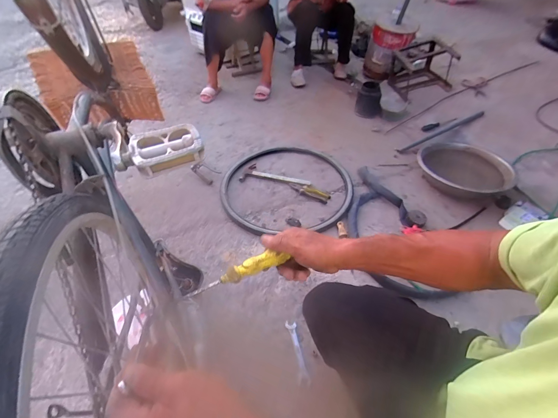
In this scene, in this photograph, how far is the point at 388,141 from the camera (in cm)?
150.1

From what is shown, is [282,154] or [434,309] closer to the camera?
[434,309]

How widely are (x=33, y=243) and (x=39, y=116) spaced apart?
37.6cm

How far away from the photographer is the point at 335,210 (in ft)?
3.792

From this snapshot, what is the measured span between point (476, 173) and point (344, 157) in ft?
1.900

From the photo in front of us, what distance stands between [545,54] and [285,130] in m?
1.895

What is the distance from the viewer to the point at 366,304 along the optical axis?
2.024ft

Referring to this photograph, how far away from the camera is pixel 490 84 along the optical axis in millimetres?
1718

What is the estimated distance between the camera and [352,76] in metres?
2.141

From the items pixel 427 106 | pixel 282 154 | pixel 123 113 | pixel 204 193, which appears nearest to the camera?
pixel 123 113

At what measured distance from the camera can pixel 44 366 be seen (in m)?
0.765

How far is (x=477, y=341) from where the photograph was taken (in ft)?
1.529

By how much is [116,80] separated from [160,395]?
1.012 metres

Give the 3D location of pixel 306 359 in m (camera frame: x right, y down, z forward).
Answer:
(0.076, 0.411, 0.736)

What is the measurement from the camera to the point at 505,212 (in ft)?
3.729

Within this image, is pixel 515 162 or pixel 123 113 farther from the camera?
pixel 515 162

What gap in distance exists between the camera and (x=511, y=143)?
137.2 cm

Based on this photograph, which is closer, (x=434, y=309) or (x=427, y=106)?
(x=434, y=309)

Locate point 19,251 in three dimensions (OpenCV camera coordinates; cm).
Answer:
(-19.8, 3.3, 20.7)

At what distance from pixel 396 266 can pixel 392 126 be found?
1.451m

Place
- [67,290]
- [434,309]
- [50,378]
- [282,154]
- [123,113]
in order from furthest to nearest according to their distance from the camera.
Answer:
1. [282,154]
2. [123,113]
3. [434,309]
4. [50,378]
5. [67,290]

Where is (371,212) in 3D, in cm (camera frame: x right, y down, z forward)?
(38.9, 1.4, 114.1)

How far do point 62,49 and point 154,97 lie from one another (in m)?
0.403
